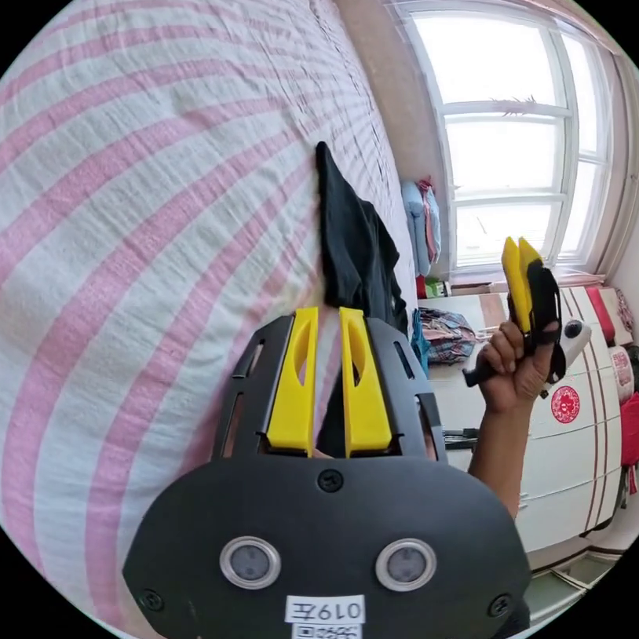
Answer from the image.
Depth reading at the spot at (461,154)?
Around 1.88 m

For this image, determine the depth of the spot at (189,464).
Around 0.11 m

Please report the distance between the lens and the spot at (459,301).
Around 2.89 m

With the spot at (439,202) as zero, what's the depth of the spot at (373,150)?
Around -1.47 m

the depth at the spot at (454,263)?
Around 3.07 m

